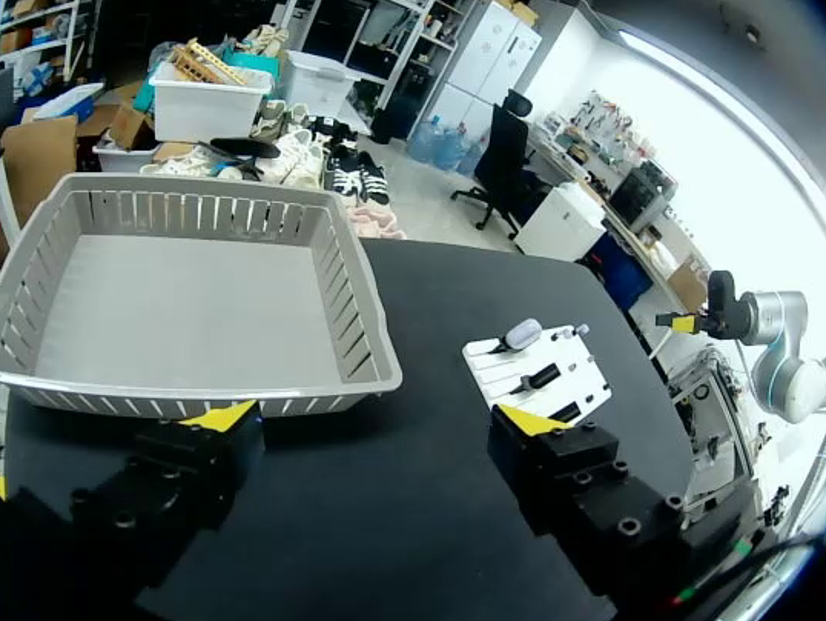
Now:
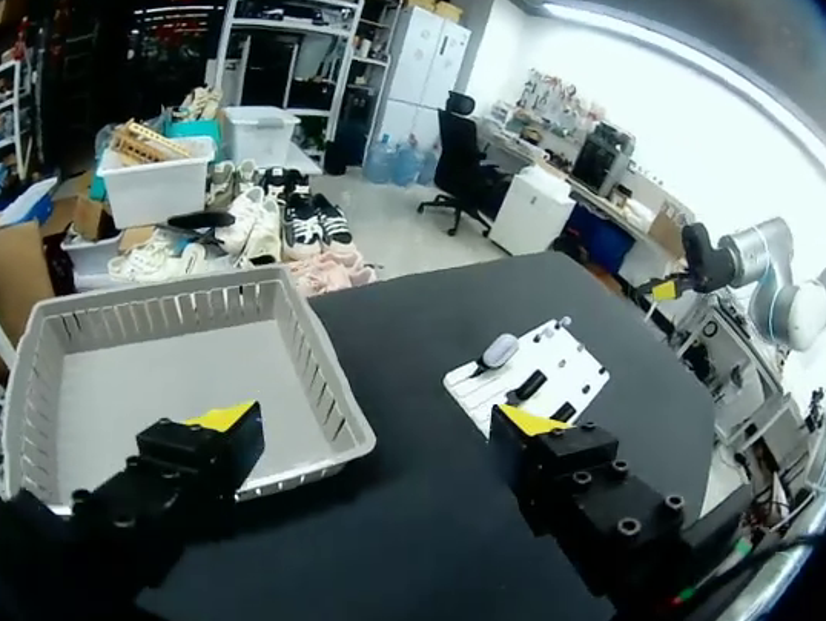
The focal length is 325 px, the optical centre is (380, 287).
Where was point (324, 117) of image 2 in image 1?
[380, 85]
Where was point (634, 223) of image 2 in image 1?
[657, 267]
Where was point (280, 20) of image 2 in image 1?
out of view
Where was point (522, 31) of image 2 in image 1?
[592, 52]
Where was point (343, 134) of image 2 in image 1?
[394, 106]
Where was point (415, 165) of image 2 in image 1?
[459, 153]
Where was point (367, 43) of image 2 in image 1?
[438, 24]
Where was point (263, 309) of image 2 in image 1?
[301, 234]
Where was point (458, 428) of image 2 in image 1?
[470, 398]
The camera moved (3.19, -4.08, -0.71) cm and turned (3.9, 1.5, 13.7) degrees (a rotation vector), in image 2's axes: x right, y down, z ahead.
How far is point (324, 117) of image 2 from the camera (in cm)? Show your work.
In image 1: (380, 85)
Lens distortion: too large to triangulate
Depth ~ 290.7 cm
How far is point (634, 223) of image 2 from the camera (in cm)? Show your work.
In image 1: (657, 267)
Lens distortion: too large to triangulate
Depth ~ 196.0 cm
